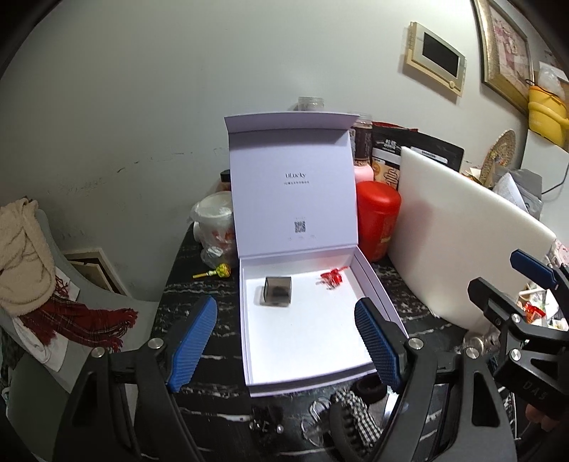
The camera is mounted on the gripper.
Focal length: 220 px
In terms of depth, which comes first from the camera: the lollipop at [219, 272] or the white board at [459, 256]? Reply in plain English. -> Between the lollipop at [219, 272] and the white board at [459, 256], the one closer to the camera is the white board.
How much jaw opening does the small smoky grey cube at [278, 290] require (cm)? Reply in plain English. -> The estimated width of the small smoky grey cube at [278, 290] is 4.6 centimetres.
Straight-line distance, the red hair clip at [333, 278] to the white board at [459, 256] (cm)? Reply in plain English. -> distance from the red hair clip at [333, 278] to the white board at [459, 256] is roughly 23.2 centimetres
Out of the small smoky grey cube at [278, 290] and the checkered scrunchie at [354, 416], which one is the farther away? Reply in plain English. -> Measured from the camera, the farther of the small smoky grey cube at [278, 290] and the checkered scrunchie at [354, 416] is the small smoky grey cube.
